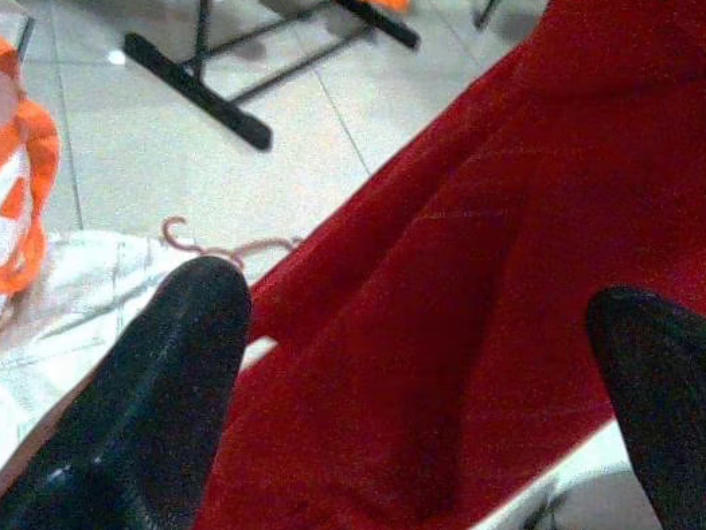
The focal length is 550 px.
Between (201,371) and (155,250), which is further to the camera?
(155,250)

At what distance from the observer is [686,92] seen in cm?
10.8

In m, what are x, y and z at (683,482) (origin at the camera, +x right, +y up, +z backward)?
(0.045, -0.030, -0.073)

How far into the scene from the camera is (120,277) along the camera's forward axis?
76.8 cm

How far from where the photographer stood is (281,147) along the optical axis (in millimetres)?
1064

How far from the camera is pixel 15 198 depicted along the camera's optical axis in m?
0.62

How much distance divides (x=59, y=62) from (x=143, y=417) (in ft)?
3.75

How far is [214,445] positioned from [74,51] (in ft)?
3.79

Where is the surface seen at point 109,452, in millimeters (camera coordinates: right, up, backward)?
(-25, -19, -58)

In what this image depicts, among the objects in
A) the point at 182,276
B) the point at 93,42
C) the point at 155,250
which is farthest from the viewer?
the point at 93,42

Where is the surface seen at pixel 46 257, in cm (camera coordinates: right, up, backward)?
(-41.3, 1.0, -75.0)

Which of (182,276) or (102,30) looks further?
(102,30)

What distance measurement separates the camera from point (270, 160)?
1.03 metres

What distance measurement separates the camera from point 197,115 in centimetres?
104.1

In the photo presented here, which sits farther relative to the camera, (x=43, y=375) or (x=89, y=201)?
(x=89, y=201)

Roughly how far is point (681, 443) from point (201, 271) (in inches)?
2.98

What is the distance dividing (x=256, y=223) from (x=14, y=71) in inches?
16.36

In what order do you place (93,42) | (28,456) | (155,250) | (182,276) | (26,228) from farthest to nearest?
(93,42), (155,250), (26,228), (182,276), (28,456)

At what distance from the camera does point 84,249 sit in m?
0.78

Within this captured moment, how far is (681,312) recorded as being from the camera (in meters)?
0.08

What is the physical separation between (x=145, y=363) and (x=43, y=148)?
65.1cm

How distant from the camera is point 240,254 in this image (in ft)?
2.94

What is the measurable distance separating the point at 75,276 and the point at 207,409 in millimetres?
753
